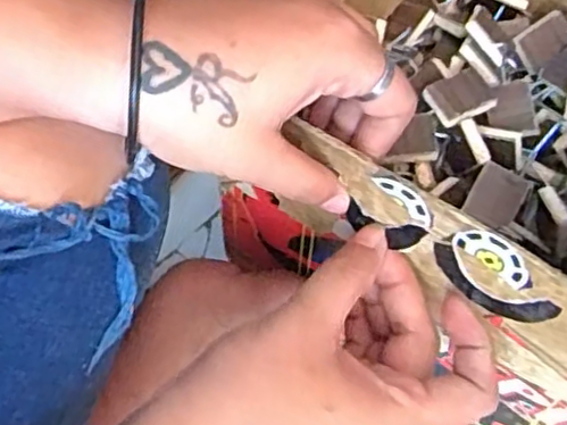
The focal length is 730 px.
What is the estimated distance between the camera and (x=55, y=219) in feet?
0.818

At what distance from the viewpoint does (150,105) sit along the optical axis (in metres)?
0.225

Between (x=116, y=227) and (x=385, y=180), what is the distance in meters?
0.100

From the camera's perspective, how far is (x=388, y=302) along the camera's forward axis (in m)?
0.290

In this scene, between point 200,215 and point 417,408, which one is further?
point 200,215

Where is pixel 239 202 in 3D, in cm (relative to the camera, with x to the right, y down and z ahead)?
(-2.2, -0.5, 35.9)

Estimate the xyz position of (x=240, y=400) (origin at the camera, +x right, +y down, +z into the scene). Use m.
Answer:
(-0.014, 0.062, 0.242)

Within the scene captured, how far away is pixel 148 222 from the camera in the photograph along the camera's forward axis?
0.889 ft

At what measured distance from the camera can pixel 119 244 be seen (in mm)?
265

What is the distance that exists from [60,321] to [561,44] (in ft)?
0.823

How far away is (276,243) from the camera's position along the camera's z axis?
1.191 ft

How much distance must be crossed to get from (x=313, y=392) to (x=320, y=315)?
0.093 feet

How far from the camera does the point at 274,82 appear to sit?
0.762ft

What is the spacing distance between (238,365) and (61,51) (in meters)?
0.116

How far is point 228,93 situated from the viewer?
227 millimetres

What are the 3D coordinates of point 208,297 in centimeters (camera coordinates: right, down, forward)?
(-3.6, 4.1, 35.4)

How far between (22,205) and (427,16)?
0.730 feet

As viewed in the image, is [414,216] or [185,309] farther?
[185,309]

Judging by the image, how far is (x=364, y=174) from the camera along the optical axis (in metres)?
0.276

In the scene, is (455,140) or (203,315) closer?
(455,140)

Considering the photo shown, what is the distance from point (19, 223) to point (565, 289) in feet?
0.605

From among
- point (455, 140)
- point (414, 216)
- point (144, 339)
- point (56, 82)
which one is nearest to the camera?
point (56, 82)

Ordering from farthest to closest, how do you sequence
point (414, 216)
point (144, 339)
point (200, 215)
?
point (200, 215) → point (144, 339) → point (414, 216)
